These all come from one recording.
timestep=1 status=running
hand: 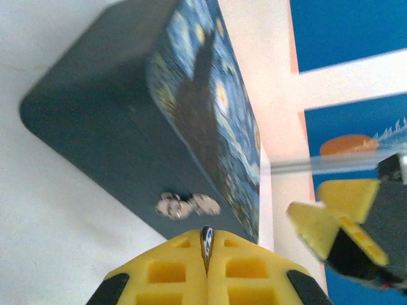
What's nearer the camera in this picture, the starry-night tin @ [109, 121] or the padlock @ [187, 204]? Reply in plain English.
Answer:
the starry-night tin
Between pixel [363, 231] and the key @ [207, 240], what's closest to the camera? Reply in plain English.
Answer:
The key @ [207, 240] is closest.
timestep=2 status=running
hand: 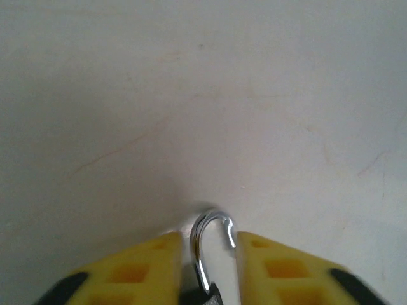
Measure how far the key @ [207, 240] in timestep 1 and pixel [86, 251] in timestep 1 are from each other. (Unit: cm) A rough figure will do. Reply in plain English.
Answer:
9 cm or so.
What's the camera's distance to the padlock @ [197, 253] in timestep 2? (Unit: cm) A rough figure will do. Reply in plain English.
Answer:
11 cm from the camera.
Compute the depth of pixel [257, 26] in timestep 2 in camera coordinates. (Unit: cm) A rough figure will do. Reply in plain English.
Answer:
It's about 11 cm away.
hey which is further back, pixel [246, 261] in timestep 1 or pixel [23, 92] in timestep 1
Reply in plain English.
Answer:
Pixel [23, 92] in timestep 1, it's more distant.
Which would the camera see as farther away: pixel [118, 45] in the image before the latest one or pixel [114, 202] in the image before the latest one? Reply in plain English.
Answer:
Pixel [114, 202] in the image before the latest one is the farther one.
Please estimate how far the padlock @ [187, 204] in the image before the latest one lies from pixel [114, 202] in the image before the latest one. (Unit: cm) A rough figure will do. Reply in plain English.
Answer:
It's about 5 cm.
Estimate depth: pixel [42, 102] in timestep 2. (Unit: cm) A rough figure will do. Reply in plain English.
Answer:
Maybe 8 cm.
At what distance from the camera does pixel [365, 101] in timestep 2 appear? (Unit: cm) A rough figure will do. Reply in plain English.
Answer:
Approximately 16 cm.
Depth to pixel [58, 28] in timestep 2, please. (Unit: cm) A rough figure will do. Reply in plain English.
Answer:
It's about 8 cm away.
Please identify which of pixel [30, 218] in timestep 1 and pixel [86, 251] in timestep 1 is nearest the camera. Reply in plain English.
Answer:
Pixel [30, 218] in timestep 1, it seems.
